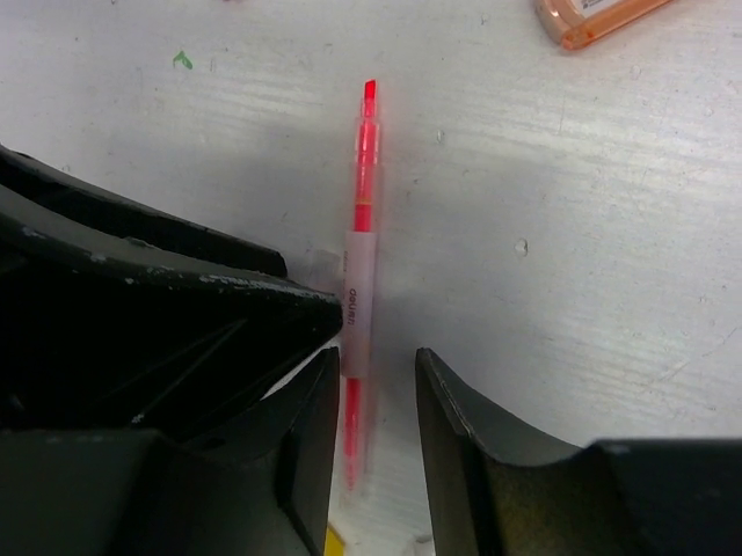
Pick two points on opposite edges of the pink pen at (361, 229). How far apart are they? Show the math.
Physical size ≈ 14.2 cm
Edge pixels: (348, 490), (369, 82)
Apparent size = √((369 - 348)² + (490 - 82)²) = 409 px
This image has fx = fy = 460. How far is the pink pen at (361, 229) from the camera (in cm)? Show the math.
Distance = focal length × physical size / apparent size = 460 × 14.2 / 409 = 16.0 cm
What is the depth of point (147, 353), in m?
0.090
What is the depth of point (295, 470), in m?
0.075
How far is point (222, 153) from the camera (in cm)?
15.7
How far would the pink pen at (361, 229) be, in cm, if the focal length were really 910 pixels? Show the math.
Distance = focal length × physical size / apparent size = 910 × 14.2 / 409 = 31.6 cm
